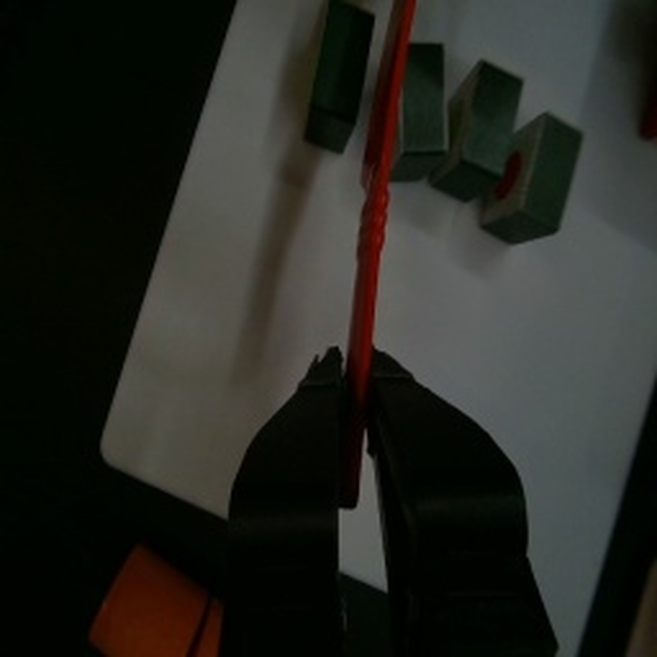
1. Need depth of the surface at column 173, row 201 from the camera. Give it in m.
The camera is 0.192 m from the surface at column 173, row 201.
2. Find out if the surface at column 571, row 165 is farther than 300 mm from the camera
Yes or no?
no
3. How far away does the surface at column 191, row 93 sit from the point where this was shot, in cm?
That's 19.1 cm.
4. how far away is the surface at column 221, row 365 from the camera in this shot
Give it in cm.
I'd estimate 19.5 cm.
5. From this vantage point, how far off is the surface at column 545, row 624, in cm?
6.5 cm or so.
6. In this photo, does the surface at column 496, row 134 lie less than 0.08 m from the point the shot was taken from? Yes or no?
no
